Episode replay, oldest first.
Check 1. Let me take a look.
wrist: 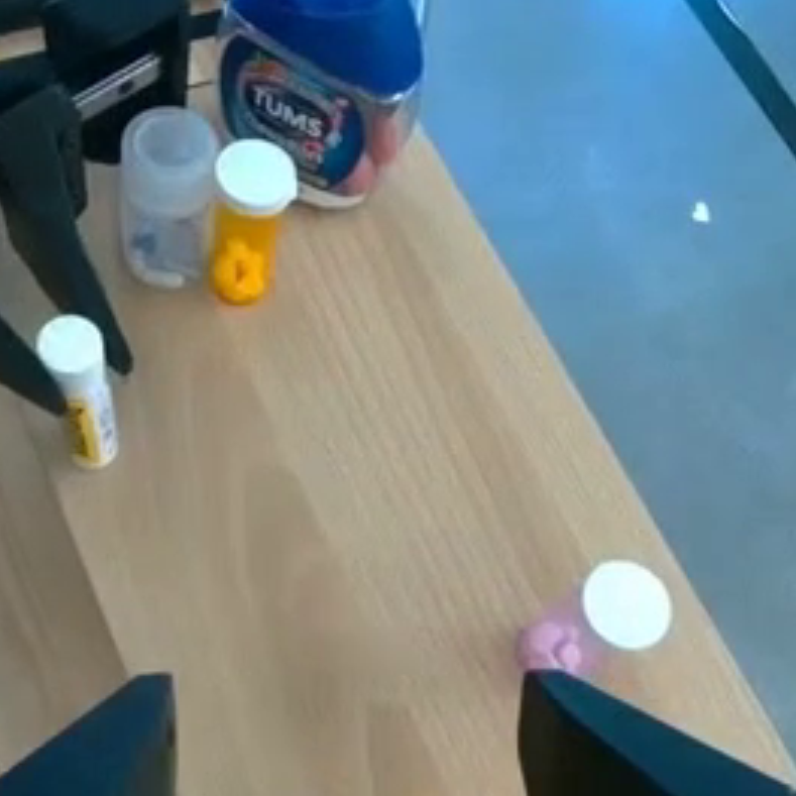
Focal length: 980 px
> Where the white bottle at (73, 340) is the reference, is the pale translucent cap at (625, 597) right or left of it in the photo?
right
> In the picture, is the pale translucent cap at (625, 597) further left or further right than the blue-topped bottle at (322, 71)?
right
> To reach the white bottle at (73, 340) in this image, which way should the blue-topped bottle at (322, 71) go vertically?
down
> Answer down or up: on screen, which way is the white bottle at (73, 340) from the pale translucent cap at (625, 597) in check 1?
up
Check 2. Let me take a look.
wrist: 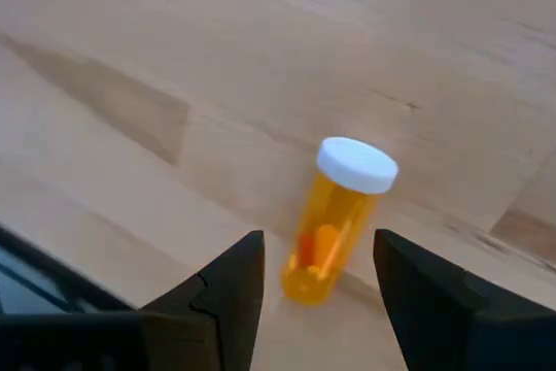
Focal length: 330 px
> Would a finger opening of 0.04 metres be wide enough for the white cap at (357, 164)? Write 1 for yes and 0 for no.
1
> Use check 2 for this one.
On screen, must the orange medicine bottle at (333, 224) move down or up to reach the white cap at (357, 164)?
up
